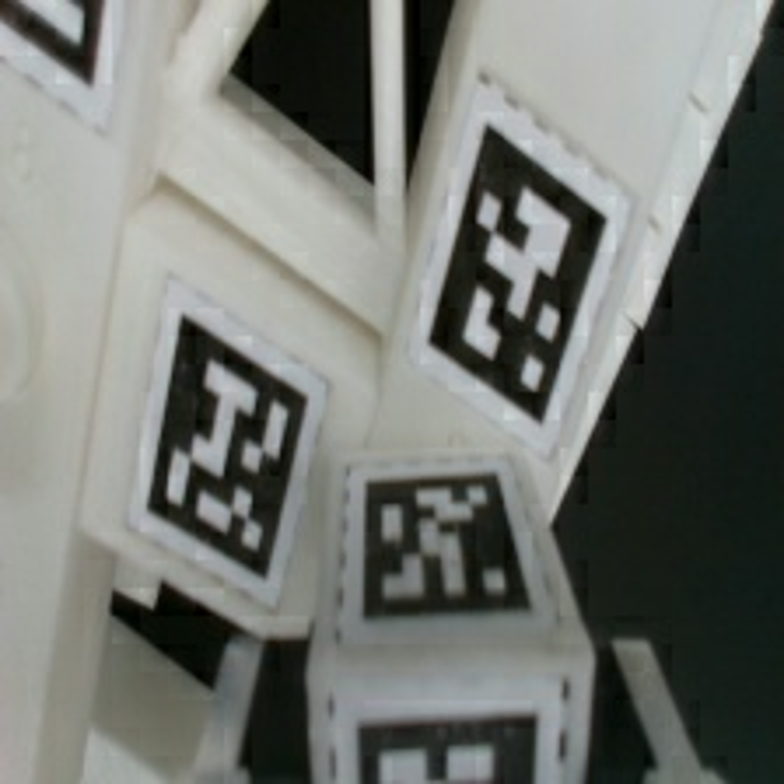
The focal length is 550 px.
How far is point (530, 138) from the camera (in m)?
0.083
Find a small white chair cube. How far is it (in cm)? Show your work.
Location: (449, 642)
Edge pixels: (320, 619), (579, 619)
Span in the image = 579 - 320 = 259 px
Real span ~ 2.9 cm
Depth = focal length * real span / span in the image = 550 * 2.9 / 259 = 6.2 cm
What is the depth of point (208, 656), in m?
0.218
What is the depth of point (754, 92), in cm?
17.1
